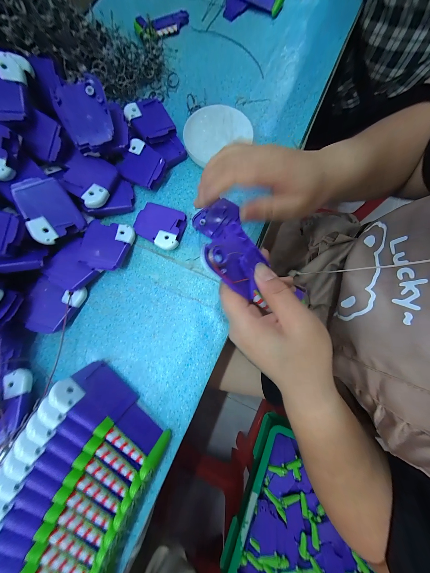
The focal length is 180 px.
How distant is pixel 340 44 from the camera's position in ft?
0.98

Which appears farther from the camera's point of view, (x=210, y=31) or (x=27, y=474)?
(x=210, y=31)

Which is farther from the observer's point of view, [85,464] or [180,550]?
[180,550]

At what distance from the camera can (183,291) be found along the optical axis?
0.23 meters

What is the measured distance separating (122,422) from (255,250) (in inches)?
8.29

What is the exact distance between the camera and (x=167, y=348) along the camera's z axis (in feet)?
0.71

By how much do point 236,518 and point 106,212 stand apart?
71.4 cm

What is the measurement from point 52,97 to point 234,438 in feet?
3.87

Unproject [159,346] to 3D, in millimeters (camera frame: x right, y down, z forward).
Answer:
(-66, 71, 217)

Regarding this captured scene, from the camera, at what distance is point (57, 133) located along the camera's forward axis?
21.2 centimetres

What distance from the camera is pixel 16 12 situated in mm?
186

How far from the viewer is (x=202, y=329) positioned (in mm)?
220

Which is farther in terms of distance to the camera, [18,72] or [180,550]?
[180,550]

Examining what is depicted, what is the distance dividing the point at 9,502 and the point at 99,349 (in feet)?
0.41

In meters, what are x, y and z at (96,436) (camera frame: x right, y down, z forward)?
(-0.106, 0.134, 0.162)

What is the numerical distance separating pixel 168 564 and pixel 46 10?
87.3cm

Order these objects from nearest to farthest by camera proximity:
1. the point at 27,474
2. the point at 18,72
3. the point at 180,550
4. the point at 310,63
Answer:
the point at 27,474
the point at 18,72
the point at 310,63
the point at 180,550

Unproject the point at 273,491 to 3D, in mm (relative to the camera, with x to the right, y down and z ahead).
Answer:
(131, 460, 406)

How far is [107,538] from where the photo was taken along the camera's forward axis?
151 mm

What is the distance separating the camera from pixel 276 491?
0.41 m

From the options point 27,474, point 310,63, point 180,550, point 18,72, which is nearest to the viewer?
point 27,474

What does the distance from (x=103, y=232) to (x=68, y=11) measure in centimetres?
24.5

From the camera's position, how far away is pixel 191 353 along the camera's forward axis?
215 millimetres
